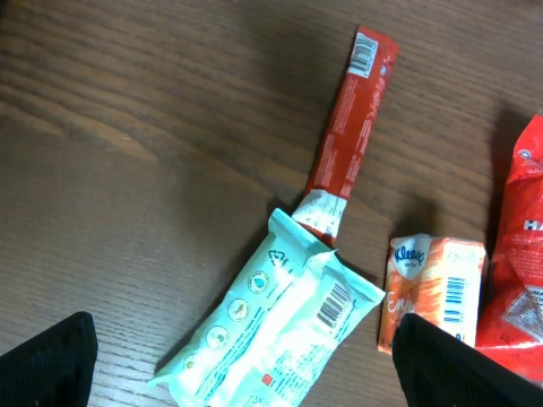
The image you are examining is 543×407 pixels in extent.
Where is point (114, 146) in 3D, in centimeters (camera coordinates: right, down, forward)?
(-10.0, -3.6, 22.7)

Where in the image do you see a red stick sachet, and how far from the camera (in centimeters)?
[344,124], 24.3 centimeters

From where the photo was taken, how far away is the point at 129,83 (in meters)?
0.232

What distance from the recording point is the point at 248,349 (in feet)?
0.676

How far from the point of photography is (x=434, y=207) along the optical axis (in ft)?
0.848

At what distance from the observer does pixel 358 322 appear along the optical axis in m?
0.226

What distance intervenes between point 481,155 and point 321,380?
0.618 feet

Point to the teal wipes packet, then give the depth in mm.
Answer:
(273,311), 210 mm

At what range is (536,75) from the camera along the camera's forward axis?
28.1 centimetres

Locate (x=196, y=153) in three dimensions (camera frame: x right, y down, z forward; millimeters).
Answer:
(-49, -33, 235)

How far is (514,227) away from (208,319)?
0.193 metres

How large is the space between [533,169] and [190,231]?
21.3cm

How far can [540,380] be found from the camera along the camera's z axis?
0.238m

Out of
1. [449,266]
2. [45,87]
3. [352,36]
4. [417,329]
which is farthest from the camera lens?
[352,36]

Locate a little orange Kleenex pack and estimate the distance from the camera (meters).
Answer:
(432, 288), 0.202 meters

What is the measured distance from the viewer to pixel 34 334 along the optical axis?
208 millimetres

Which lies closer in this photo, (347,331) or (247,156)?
(347,331)

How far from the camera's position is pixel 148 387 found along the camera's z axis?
21.6 centimetres

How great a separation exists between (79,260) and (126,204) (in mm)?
44
